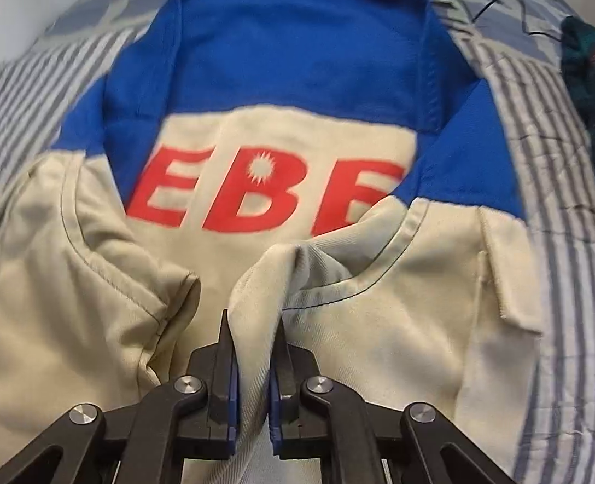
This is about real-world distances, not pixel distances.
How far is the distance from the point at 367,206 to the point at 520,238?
0.085 m

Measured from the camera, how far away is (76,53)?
277mm

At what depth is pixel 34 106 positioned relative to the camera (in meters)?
0.242

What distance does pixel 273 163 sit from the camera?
18.5 cm

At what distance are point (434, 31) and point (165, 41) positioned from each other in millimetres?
216

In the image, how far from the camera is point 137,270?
5.00 inches

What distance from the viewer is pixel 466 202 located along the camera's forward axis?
0.156 metres

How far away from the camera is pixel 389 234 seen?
0.149m

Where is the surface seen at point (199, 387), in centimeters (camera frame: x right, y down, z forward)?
(-2.2, 3.5, 7.3)

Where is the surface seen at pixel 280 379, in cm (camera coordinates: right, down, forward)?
(-0.3, 3.5, 8.3)

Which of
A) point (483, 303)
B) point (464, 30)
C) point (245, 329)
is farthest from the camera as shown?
point (464, 30)

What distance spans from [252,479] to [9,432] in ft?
0.392

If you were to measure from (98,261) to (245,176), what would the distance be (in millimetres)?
90

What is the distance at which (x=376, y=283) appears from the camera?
0.141 m

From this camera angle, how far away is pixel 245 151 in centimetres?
19.0

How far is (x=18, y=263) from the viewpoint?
0.131 metres

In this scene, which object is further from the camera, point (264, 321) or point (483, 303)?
point (483, 303)

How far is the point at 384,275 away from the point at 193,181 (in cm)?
11.2

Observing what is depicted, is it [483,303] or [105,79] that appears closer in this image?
[483,303]

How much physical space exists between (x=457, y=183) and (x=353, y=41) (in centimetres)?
14.1

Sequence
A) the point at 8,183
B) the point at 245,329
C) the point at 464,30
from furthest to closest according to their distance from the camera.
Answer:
the point at 464,30 → the point at 8,183 → the point at 245,329

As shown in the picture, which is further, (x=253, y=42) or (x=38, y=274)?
(x=253, y=42)

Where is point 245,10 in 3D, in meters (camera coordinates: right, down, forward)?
(-0.036, -0.194, 0.235)
